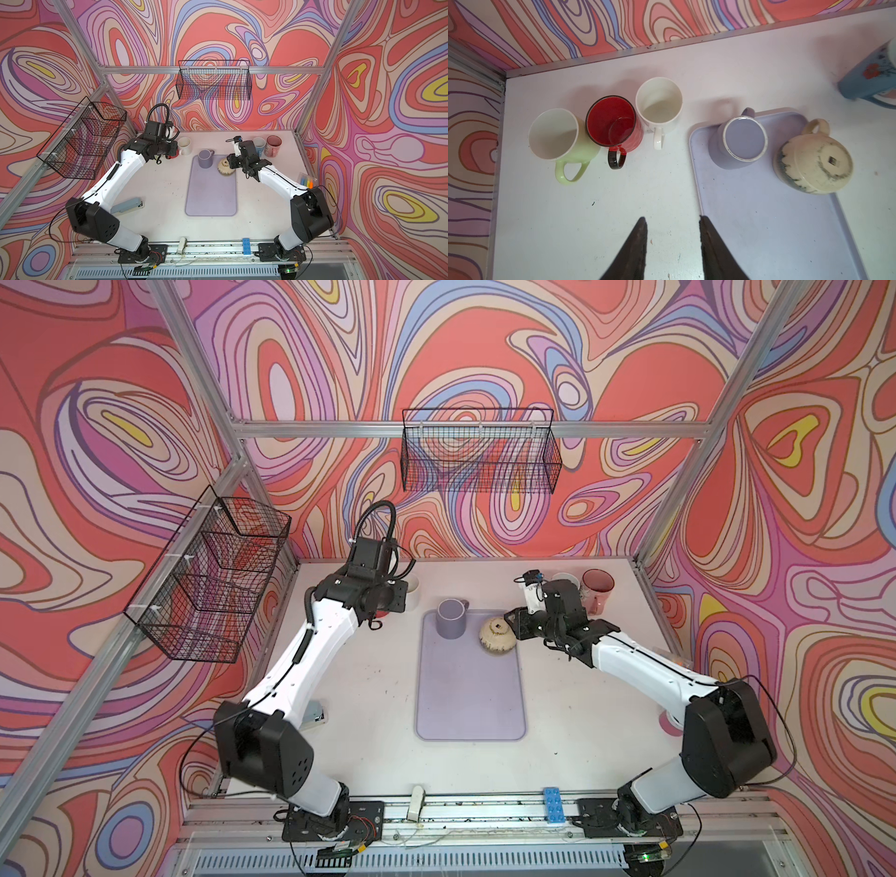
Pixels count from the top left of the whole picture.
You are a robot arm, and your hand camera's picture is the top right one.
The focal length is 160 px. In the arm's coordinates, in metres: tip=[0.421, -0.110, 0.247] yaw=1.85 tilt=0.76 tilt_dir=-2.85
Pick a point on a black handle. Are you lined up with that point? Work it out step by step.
Black handle: pixel (612, 159)
Where the gripper would land, going straight down: (673, 199)
Gap right in the image ~ -0.102 m
Gap up in the image ~ 0.067 m
Image right, in the arm's axes = (cos(yaw), sin(yaw)) = (cos(1.85), sin(1.85)) = (-0.276, 0.961)
Image up, in the arm's axes = (-sin(yaw), cos(yaw)) = (-0.961, -0.276)
Move = gap right * image right + gap up * image up = -0.102 * (-0.276, 0.961) + 0.067 * (-0.961, -0.276) = (-0.036, -0.117) m
New position = tip + move = (0.421, -0.110) + (-0.036, -0.117) = (0.385, -0.227) m
Length of the move = sqrt((-0.036)**2 + (-0.117)**2) = 0.122 m
Lined up (within 0.02 m)? 0.122 >= 0.02, so no
